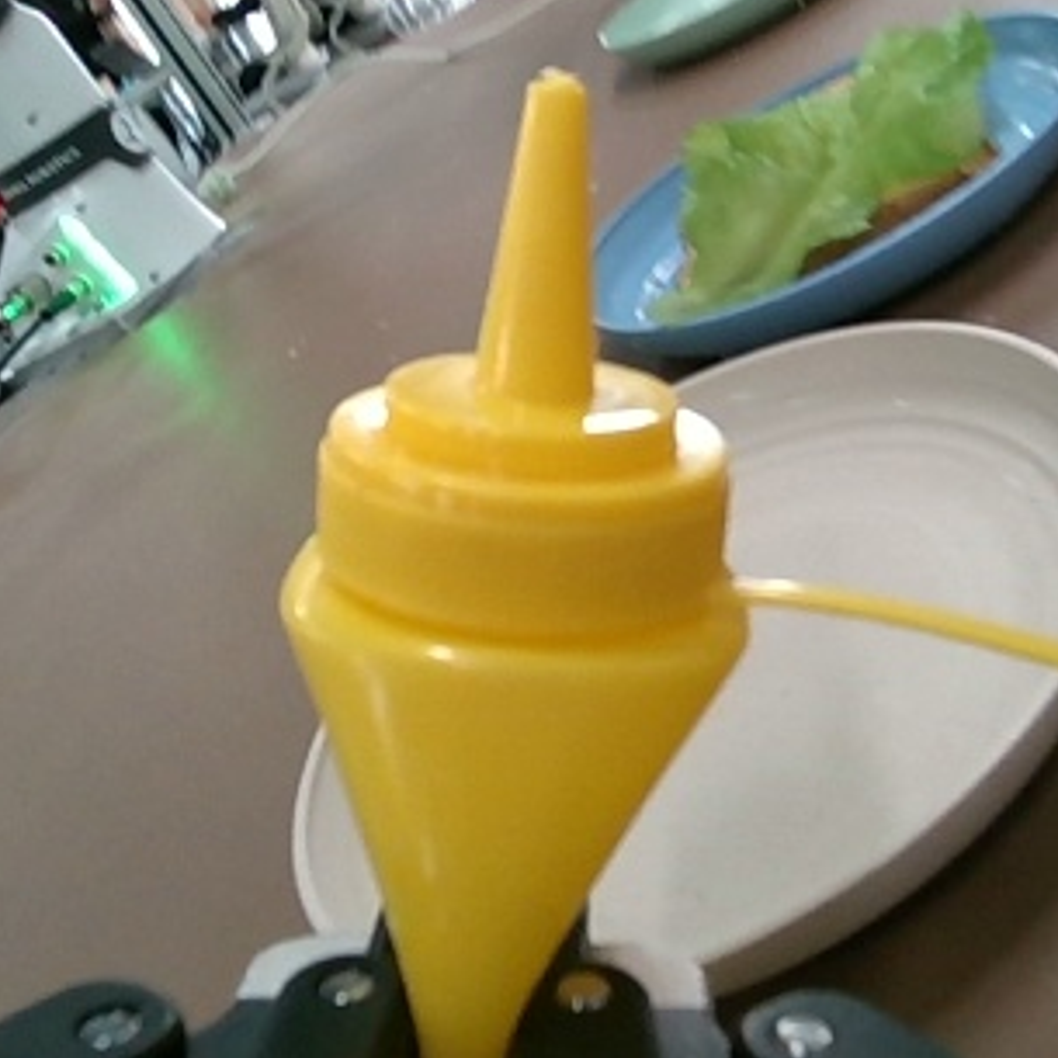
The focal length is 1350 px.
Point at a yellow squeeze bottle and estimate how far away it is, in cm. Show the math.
Location: (511, 608)
Endpoints: (318, 701), (736, 599)
Span in the image = sqrt((736 - 318)**2 + (701 - 599)**2) = 430 px
Actual span ~ 3.8 cm
Depth = focal length * actual span / span in the image = 1350 * 3.8 / 430 = 11.9 cm
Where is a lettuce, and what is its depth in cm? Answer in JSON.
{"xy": [782, 182], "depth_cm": 43.5}
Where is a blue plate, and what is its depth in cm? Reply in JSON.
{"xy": [1045, 50], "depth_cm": 46.7}
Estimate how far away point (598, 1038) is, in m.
0.111
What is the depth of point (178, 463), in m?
0.672
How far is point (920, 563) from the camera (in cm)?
29.2
